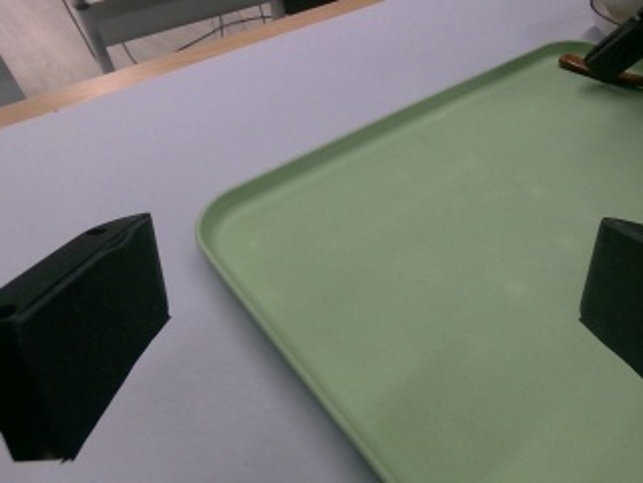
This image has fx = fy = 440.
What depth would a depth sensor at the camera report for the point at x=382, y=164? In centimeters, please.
27.8 cm.
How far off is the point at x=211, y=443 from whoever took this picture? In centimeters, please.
16.4 cm.
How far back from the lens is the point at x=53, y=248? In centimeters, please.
24.9 cm.
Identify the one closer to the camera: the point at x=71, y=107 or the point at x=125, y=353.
The point at x=125, y=353.
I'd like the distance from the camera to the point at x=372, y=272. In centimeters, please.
21.5 cm.
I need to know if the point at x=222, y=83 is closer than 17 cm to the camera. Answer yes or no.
No.
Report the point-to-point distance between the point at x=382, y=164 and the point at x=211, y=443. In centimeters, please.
18.7 cm.
